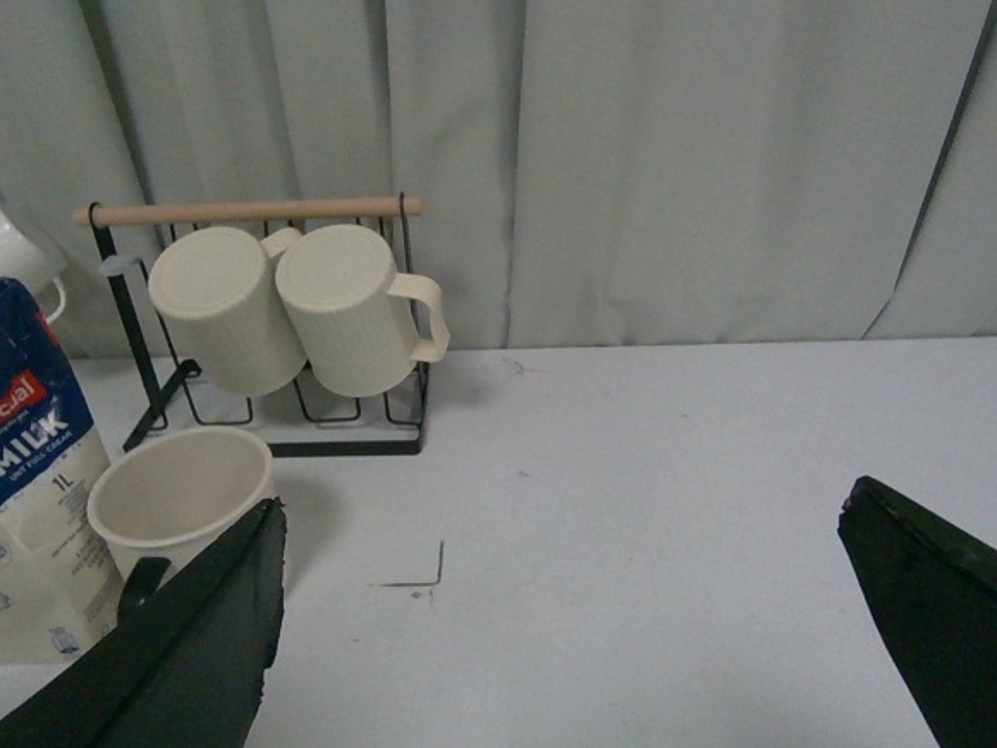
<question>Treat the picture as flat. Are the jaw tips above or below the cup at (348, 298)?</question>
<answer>below</answer>
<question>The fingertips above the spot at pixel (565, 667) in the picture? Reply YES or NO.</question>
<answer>YES</answer>
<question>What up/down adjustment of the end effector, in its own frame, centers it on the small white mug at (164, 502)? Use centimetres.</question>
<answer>down by 21.4</answer>
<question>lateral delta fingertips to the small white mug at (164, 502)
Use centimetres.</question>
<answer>left by 19.7</answer>
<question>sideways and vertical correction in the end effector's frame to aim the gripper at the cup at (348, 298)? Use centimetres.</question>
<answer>left by 8.9, down by 11.2</answer>
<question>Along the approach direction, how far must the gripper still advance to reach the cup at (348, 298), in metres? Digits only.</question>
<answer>0.299</answer>
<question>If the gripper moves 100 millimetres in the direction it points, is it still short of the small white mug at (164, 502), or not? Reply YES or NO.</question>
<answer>YES</answer>
